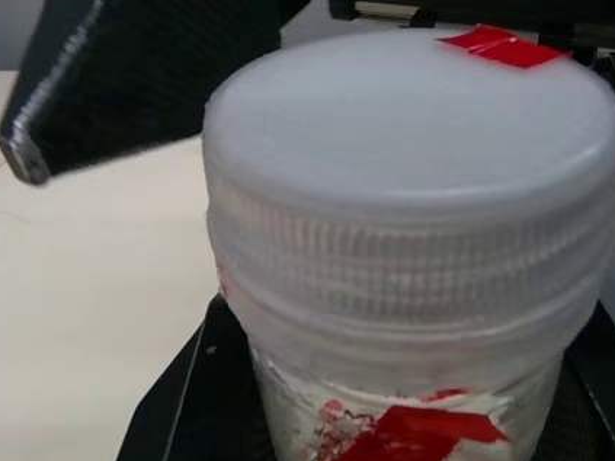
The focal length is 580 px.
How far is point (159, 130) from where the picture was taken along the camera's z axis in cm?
6.7

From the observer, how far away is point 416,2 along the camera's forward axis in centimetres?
10.1

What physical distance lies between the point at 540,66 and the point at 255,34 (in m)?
0.04

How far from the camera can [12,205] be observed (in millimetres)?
411

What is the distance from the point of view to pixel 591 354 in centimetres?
6.3

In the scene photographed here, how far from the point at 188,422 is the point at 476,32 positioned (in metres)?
0.05

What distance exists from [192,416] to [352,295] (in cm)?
2.4

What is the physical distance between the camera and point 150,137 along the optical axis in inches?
2.61

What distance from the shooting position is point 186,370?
0.219 ft

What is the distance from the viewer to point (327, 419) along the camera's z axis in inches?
2.26

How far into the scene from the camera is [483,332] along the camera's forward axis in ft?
0.16

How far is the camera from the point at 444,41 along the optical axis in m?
0.06

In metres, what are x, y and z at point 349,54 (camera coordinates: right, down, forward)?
(0.004, -0.019, 0.062)

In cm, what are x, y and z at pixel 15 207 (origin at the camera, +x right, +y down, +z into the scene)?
(-20.6, -1.7, 40.9)

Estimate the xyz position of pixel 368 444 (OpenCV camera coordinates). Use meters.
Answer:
(0.006, 0.021, 0.056)

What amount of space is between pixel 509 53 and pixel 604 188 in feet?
0.06

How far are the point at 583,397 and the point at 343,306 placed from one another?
1.18 inches
